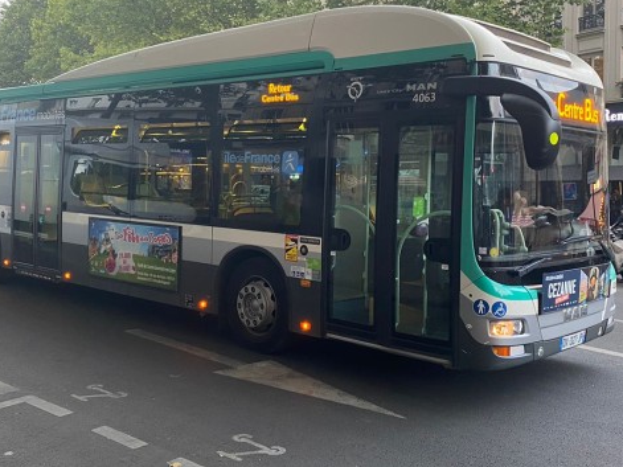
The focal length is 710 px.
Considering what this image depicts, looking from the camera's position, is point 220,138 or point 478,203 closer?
point 478,203

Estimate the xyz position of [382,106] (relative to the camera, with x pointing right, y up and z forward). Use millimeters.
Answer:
(631, 1126, 6279)

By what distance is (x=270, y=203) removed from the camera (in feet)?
23.4

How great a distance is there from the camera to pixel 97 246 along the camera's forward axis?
9.06 metres

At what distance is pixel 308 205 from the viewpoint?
22.3ft

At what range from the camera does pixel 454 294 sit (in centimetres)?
579

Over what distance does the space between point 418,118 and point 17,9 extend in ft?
162

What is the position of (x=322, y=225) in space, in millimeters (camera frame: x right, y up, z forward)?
(97, 77, 6706)

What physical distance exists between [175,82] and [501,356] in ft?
15.6

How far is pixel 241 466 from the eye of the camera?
15.1 ft

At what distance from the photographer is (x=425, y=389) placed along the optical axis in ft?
21.0

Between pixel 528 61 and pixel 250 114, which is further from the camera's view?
pixel 250 114

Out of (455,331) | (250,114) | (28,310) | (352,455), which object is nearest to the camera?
(352,455)

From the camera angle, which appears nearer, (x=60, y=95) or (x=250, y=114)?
(x=250, y=114)

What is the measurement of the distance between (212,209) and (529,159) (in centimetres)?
358

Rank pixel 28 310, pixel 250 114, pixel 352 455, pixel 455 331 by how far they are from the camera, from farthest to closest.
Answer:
pixel 28 310, pixel 250 114, pixel 455 331, pixel 352 455

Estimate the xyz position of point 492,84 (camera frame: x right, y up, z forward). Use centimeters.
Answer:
(138, 114, 545)

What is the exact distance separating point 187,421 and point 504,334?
101 inches

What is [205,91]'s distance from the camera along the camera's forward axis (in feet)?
25.5

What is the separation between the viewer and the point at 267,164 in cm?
714

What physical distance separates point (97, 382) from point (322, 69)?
3.55 metres

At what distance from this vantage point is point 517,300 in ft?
18.9

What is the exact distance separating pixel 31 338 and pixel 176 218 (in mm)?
2098
